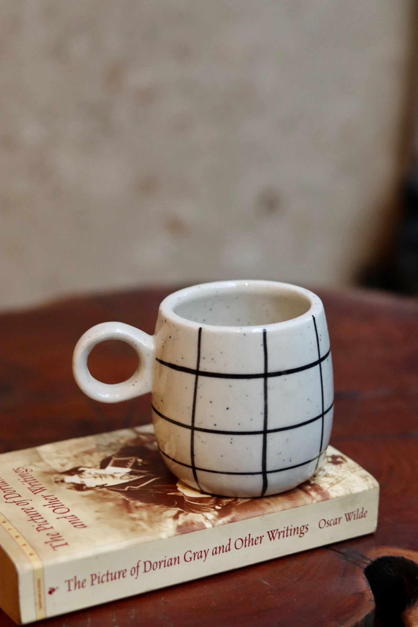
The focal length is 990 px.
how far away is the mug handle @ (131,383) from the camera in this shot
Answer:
0.499 m
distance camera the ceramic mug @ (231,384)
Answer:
0.463 m
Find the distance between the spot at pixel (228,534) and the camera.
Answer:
0.466 m
